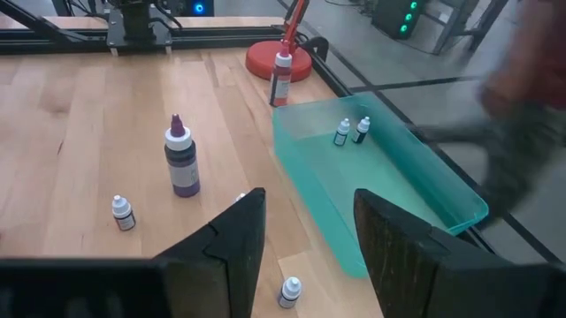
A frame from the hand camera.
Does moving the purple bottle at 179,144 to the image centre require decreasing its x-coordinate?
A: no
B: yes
A
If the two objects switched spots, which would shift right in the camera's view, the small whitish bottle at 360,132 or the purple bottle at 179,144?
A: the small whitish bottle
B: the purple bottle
B
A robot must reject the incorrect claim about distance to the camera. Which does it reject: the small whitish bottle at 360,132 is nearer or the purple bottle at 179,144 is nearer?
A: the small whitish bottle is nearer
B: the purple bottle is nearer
A
